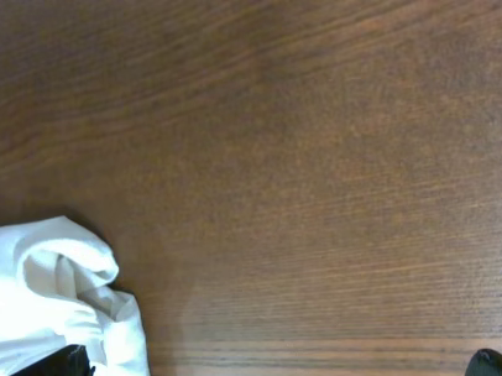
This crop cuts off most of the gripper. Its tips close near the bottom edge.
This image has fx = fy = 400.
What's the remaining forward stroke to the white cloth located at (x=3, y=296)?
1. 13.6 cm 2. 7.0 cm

1. 13.6 cm

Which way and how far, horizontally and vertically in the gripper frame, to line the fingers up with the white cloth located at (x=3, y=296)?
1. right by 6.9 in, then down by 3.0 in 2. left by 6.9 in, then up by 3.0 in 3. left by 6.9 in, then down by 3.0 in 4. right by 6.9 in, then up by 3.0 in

3. left by 6.9 in, then down by 3.0 in

